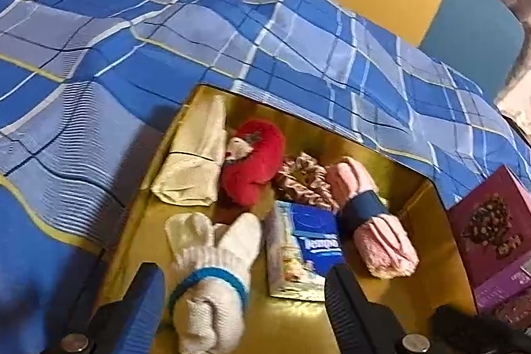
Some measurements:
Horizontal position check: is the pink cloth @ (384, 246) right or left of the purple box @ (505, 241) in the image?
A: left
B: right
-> A
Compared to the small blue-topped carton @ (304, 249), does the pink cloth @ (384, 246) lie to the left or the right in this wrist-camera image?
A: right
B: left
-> A
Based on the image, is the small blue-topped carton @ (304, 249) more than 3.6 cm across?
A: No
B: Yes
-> B
